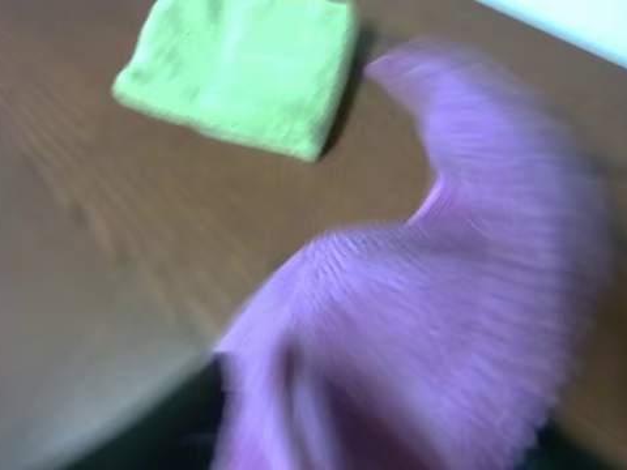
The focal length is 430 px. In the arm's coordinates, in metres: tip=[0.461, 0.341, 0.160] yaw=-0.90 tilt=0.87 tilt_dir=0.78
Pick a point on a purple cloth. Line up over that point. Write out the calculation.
Purple cloth: pixel (353, 317)
Where the gripper would land: (380, 412)
Offset right in the picture ≈ -0.013 m
Offset up in the picture ≈ 0.048 m
Picture right, in the arm's axes = (cos(yaw), sin(yaw)) = (cos(-0.90), sin(-0.90)) = (0.622, -0.783)
Picture up, in the arm's axes = (-sin(yaw), cos(yaw)) = (0.783, 0.622)
Move = offset right · picture right + offset up · picture up = -0.013 · (0.622, -0.783) + 0.048 · (0.783, 0.622) = (0.029, 0.040) m
New position = tip + move = (0.461, 0.341) + (0.029, 0.040) = (0.490, 0.381) m
Distance to move = √(0.029² + 0.040²) = 0.049 m
Lined up before the move (within 0.02 m)? 0.049 ≥ 0.02, so no
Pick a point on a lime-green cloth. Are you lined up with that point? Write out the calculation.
Lime-green cloth: pixel (237, 69)
Where the gripper would land: (380, 412)
Offset right in the picture ≈ -0.095 m
Offset up in the picture ≈ 0.227 m
Picture right, in the arm's axes = (cos(yaw), sin(yaw)) = (cos(-0.90), sin(-0.90)) = (0.622, -0.783)
Picture up, in the arm's axes = (-sin(yaw), cos(yaw)) = (0.783, 0.622)
Move = offset right · picture right + offset up · picture up = -0.095 · (0.622, -0.783) + 0.227 · (0.783, 0.622) = (0.119, 0.216) m
New position = tip + move = (0.461, 0.341) + (0.119, 0.216) = (0.580, 0.557) m
Distance to move = √(0.119² + 0.216²) = 0.247 m
Lined up (within 0.02 m)? 0.247 ≥ 0.02, so no
